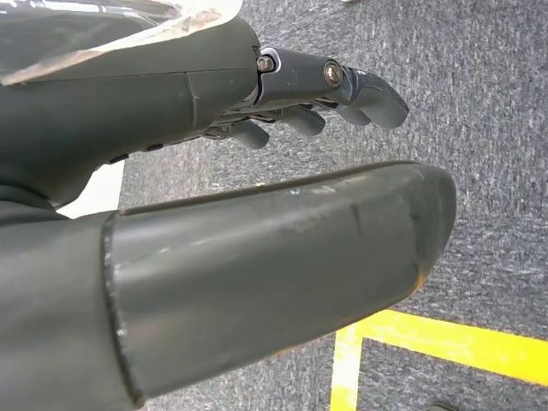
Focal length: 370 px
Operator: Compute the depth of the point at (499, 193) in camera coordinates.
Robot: About 433 millimeters.
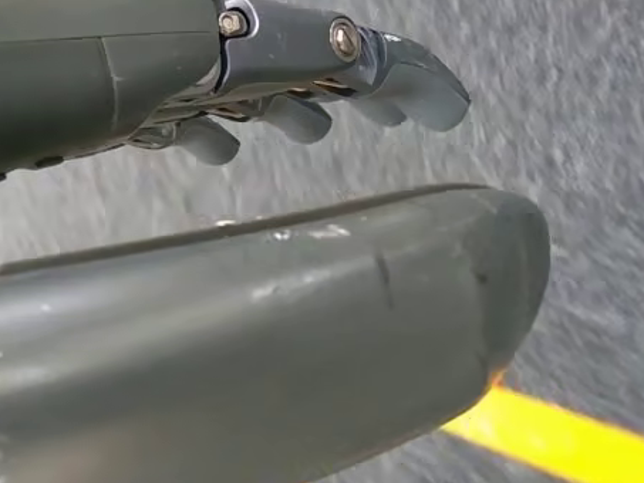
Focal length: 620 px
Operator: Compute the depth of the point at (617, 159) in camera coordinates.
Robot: About 466 millimeters.
